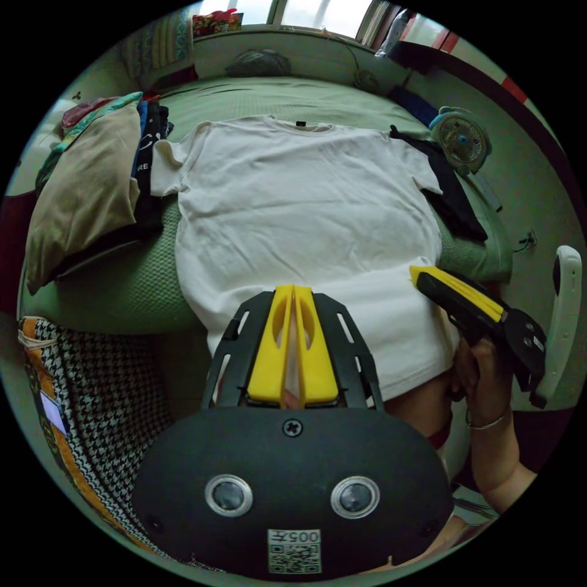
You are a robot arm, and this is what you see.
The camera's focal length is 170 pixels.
**Question:** What's the spatial distance between the surface at (285, 424) and the surface at (239, 257)? Roughly is fine.
**Answer:** 27 cm.

**Question:** Straight-line distance, the surface at (276, 447) to the surface at (142, 315)? Roughly is fine.
**Answer:** 37 cm.

**Question:** How much greater is the camera distance to the surface at (142, 315) than to the surface at (276, 447)? Roughly is fine.
**Answer:** 21 cm.

**Question:** Let me know the depth of the surface at (424, 225). Roughly is fine.
**Answer:** 33 cm.

**Question:** Tell me how far into the scene the surface at (200, 222) sits, measured from the camera. Roughly is fine.
**Answer:** 27 cm.

